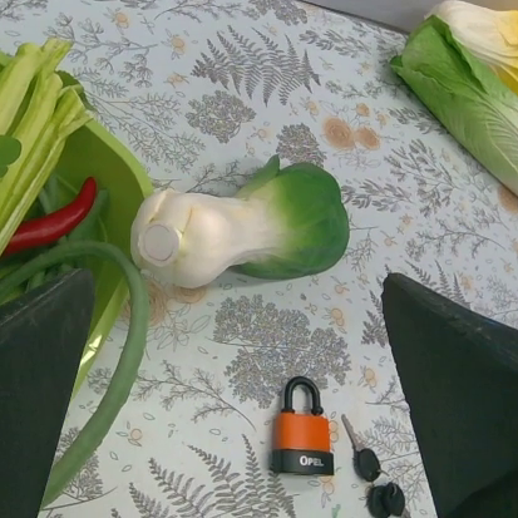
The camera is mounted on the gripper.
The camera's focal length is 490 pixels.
Measure the orange padlock for me, longest side. A rough figure will do.
Answer:
about 7 centimetres
the orange padlock how wide
A rough figure will do.
Answer:
about 4 centimetres
How far from the camera would you say the key at (366, 462) is? A rough figure will do.
Answer:
about 40 centimetres
